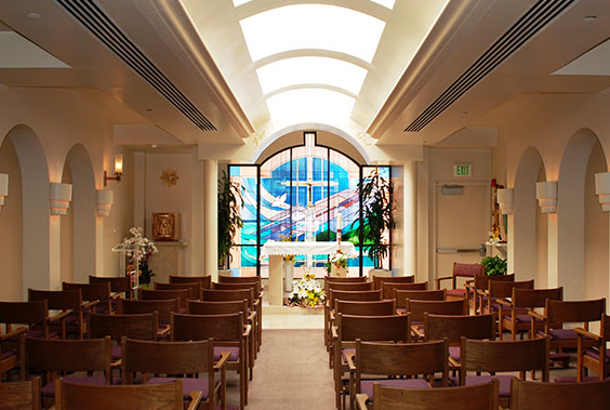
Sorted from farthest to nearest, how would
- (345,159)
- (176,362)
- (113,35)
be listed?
(345,159)
(113,35)
(176,362)

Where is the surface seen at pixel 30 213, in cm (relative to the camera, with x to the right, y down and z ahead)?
(-324, 11, 765)

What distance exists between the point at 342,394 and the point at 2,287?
200 inches

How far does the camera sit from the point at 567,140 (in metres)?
7.18

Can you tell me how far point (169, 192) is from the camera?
12.2 m

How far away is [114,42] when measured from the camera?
4877 mm

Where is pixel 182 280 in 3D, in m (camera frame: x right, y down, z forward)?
(-1.54, 0.96, 8.04)

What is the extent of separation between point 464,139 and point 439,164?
2.96 feet

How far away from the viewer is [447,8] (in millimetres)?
4405

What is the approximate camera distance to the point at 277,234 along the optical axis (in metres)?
14.4

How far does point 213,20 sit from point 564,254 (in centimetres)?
489

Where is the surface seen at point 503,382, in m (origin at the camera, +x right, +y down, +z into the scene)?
(1.25, 1.11, 3.87)

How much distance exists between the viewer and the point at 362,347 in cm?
343

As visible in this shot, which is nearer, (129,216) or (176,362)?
(176,362)

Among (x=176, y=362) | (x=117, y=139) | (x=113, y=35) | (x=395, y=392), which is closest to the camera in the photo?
(x=395, y=392)

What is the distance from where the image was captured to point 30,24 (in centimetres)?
436

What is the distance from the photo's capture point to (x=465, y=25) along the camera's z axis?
4.45 meters

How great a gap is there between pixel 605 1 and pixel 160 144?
8.25m

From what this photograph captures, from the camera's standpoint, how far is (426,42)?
527 cm

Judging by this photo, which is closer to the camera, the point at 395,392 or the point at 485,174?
the point at 395,392

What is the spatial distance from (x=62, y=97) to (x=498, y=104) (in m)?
5.28

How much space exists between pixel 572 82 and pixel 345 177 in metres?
8.29

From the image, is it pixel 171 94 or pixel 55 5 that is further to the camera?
pixel 171 94
